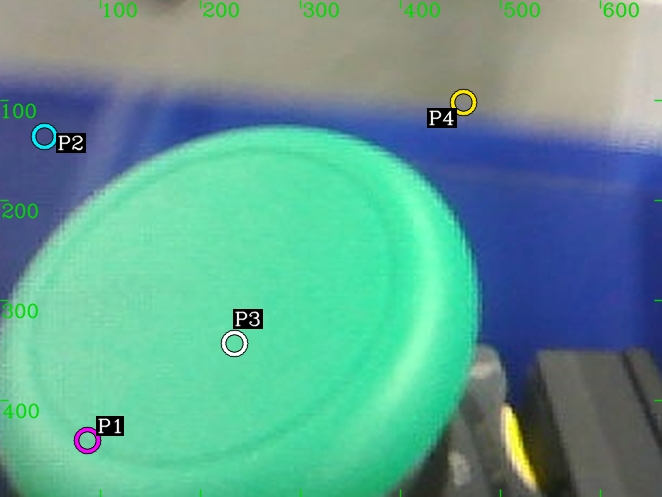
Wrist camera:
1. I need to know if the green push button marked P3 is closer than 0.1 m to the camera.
Yes.
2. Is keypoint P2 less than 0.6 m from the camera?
No.
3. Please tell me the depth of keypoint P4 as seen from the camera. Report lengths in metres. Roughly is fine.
Looks like 0.30 m.
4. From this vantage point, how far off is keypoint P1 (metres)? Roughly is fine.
It's 0.08 m away.
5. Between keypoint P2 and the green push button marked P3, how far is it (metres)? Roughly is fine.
Close to 0.86 m.
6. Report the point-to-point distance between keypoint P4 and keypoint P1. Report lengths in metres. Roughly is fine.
My estimate is 0.24 m.
